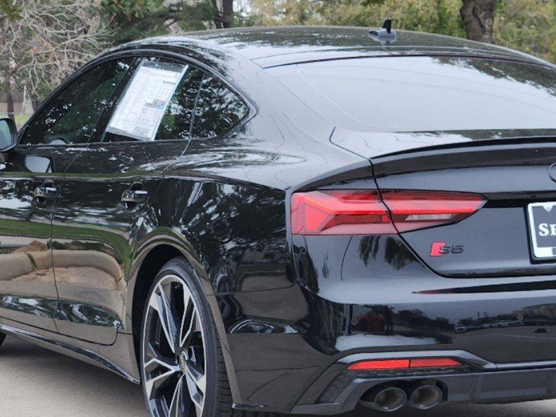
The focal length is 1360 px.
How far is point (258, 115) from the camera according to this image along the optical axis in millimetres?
4906

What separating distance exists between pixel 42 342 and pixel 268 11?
52759 mm

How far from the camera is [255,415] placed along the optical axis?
15.7 ft

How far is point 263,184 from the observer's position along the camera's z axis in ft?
14.8

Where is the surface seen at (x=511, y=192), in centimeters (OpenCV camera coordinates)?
(75, -5, 435)

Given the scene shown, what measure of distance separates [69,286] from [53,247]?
8.9 inches

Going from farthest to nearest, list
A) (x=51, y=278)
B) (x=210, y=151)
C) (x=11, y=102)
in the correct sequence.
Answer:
(x=11, y=102) → (x=51, y=278) → (x=210, y=151)

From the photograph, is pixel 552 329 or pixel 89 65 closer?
pixel 552 329

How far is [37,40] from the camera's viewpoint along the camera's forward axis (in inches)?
1932

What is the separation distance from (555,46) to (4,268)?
54.2 metres

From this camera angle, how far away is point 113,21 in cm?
6404

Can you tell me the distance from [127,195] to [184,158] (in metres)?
0.35

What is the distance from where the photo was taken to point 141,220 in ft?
17.0

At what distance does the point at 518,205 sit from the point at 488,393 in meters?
0.62

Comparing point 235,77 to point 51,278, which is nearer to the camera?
point 235,77

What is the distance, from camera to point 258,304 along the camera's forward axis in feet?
14.6

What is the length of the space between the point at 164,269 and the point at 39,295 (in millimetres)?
1408

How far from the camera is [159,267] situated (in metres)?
5.20

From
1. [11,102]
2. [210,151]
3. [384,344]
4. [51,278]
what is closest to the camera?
[384,344]

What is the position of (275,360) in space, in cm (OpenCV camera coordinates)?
(-1, 49, 442)

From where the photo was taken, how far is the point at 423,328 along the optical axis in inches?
166

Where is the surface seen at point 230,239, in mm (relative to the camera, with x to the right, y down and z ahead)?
(-159, 105, 4582)
